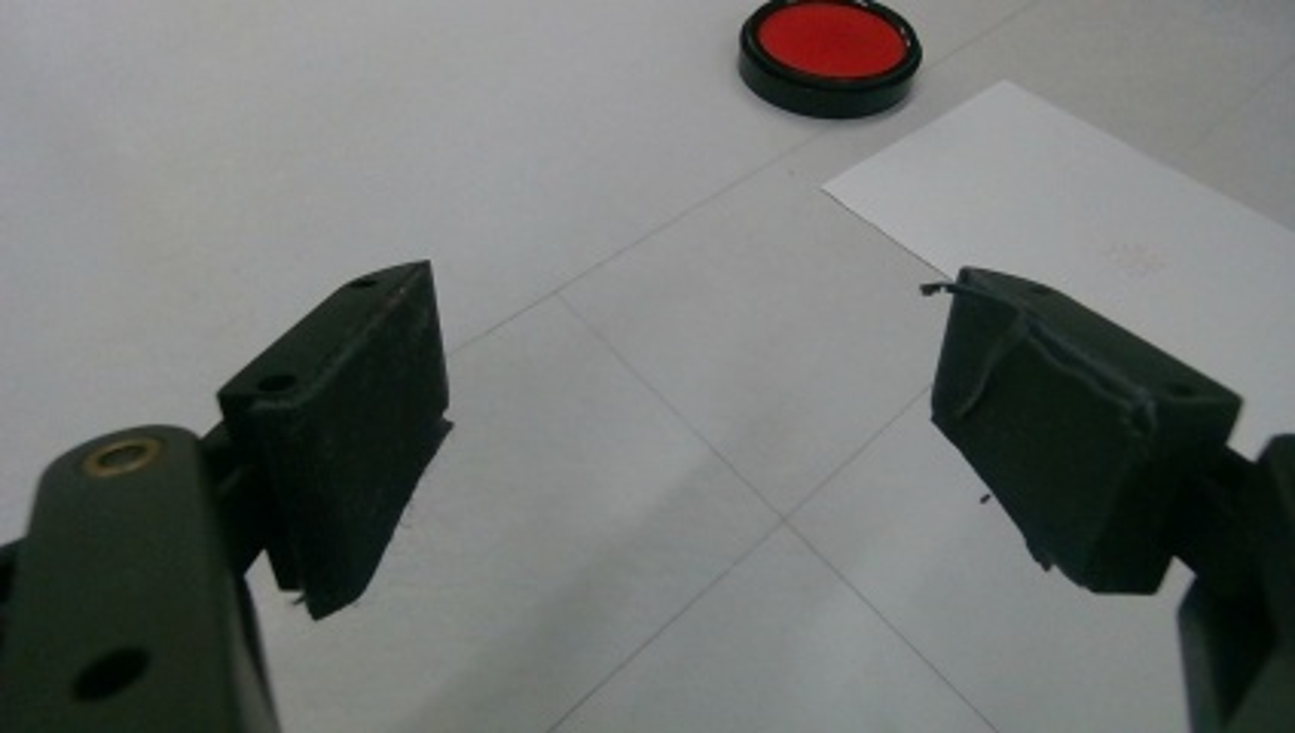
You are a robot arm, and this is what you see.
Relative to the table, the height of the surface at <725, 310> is 0 mm.
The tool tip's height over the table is 62 mm.
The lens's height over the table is 148 mm.
